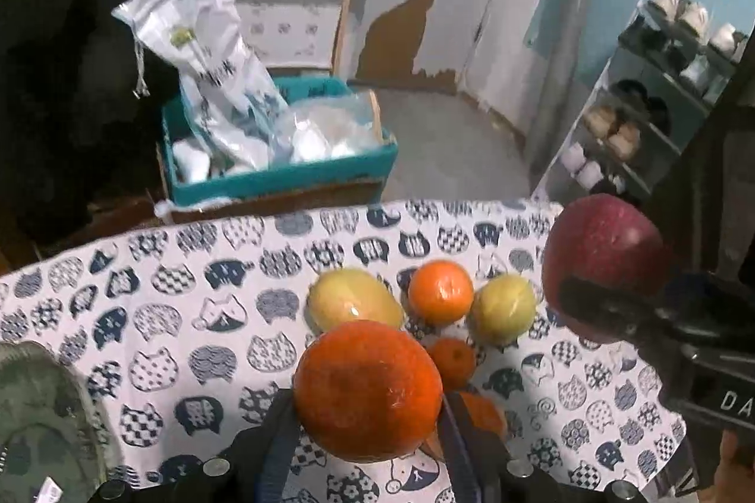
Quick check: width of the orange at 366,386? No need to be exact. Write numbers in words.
five centimetres
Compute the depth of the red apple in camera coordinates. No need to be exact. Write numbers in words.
thirteen centimetres
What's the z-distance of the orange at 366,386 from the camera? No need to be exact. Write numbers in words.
ten centimetres
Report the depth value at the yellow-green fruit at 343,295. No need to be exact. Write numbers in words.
twenty-nine centimetres
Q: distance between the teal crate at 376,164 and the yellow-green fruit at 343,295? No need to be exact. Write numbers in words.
thirty-four centimetres
